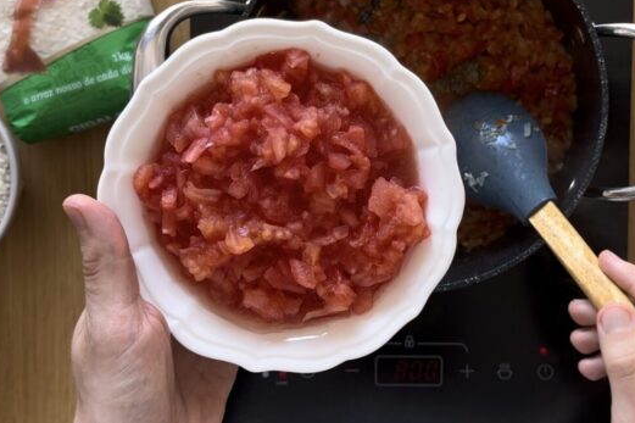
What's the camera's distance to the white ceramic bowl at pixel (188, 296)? It's about 62.5 cm away.
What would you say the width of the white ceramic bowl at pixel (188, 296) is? 18.7 cm or so.
